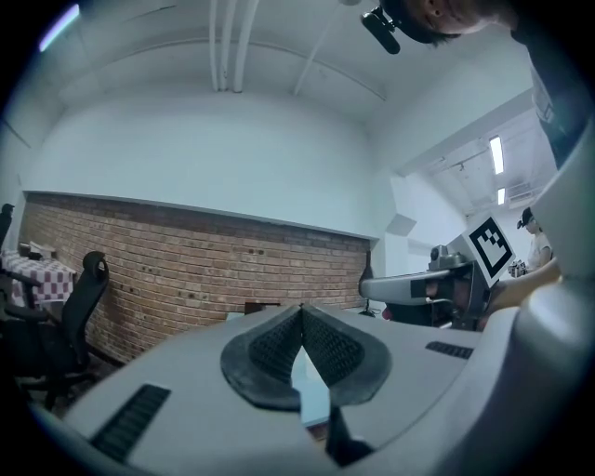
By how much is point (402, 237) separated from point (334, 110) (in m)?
1.783

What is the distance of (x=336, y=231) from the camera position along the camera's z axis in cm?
110.2

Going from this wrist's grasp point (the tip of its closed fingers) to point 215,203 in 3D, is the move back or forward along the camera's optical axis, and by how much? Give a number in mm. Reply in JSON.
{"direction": "forward", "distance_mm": 704}

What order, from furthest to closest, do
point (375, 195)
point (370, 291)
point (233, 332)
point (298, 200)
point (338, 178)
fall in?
point (375, 195) → point (338, 178) → point (298, 200) → point (370, 291) → point (233, 332)

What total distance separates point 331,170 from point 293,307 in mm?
1292

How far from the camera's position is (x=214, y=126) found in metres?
0.887

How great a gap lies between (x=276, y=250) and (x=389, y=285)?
94.0 cm

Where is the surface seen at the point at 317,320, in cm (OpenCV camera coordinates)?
(1.3, 5.7, 8.6)

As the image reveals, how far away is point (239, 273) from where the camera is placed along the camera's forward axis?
918 millimetres

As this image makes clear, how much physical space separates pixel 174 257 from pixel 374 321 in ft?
3.782

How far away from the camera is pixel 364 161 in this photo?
54.85 inches

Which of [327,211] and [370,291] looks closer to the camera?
[370,291]

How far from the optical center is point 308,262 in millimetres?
1101

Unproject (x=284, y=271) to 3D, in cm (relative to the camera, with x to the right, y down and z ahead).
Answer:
(-10.2, 26.1, 102.8)

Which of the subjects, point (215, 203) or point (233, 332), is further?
point (215, 203)

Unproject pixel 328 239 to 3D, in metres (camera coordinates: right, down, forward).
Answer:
(0.260, 0.028, 1.201)

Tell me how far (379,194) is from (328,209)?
630mm

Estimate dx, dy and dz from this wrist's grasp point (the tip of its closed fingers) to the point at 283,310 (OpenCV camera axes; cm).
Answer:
(-2.0, 0.3, -1.1)

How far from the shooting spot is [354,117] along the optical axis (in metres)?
1.527

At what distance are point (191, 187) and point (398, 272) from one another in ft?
6.019

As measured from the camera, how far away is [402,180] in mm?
1229

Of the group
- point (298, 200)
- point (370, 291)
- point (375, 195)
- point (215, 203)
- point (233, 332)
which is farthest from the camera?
point (375, 195)

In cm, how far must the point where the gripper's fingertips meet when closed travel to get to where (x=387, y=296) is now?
9.4

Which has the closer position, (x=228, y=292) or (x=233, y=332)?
(x=233, y=332)

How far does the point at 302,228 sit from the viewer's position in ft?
3.735

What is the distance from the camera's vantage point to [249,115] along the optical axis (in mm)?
1015

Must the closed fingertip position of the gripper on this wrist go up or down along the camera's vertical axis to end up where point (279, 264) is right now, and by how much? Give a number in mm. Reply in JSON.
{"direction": "down", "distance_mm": 158}
